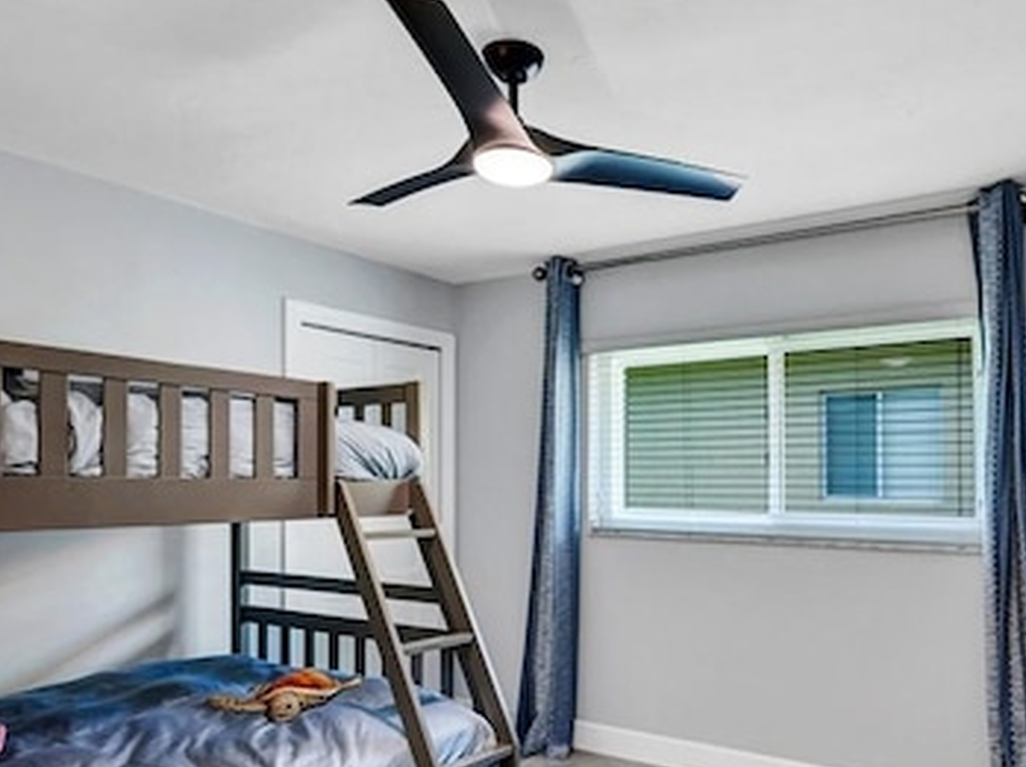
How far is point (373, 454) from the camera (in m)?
2.530
